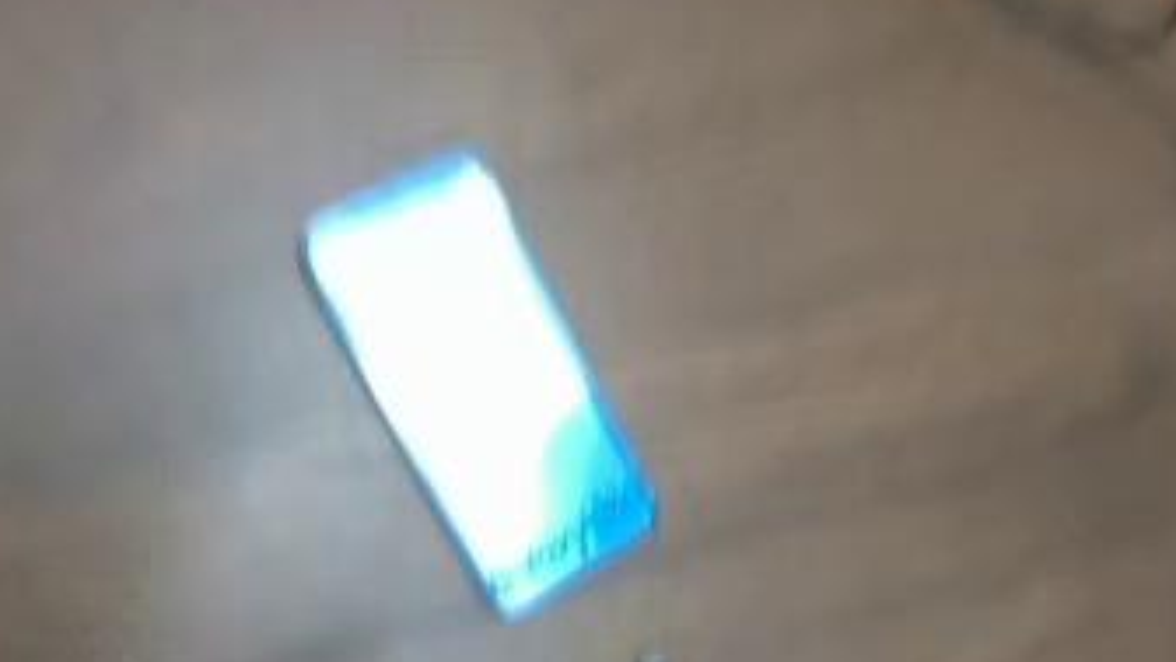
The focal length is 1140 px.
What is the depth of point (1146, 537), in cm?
52.6
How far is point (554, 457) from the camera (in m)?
0.422
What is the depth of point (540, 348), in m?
0.421
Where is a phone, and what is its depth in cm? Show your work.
Pixel: (414, 257)
Endpoints: (382, 184), (576, 573)
Size in pixels = sqrt((576 - 382)^2 + (573 - 184)^2) = 435 px
Actual size ≈ 15.9 cm
Distance from the camera = focal length * actual size / size in pixels = 1140 * 15.9 / 435 = 41.7 cm
